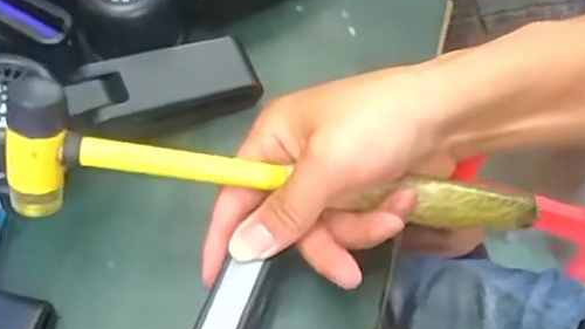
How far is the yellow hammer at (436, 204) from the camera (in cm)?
34.1
